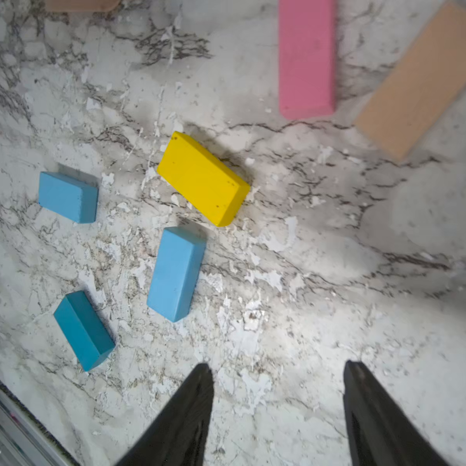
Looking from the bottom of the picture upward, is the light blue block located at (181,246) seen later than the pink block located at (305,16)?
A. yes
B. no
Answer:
B. no
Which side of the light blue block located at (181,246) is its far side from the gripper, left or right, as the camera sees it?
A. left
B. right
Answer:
A. left
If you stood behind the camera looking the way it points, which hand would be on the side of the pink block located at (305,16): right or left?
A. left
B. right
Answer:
B. right
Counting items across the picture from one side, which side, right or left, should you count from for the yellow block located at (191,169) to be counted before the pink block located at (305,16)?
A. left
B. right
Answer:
A. left
